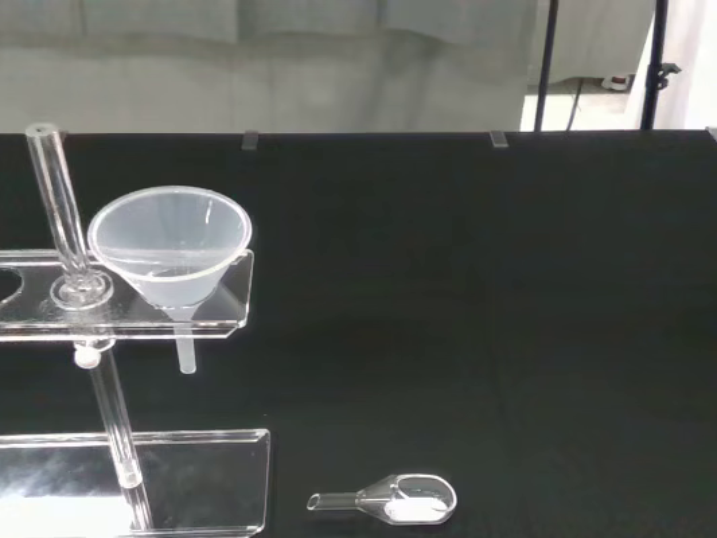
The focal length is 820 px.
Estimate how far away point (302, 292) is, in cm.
78.4
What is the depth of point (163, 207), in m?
0.487
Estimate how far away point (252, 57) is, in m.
1.122
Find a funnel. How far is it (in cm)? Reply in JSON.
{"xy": [170, 238], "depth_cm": 49.3}
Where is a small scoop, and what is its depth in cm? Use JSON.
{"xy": [414, 498], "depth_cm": 59.2}
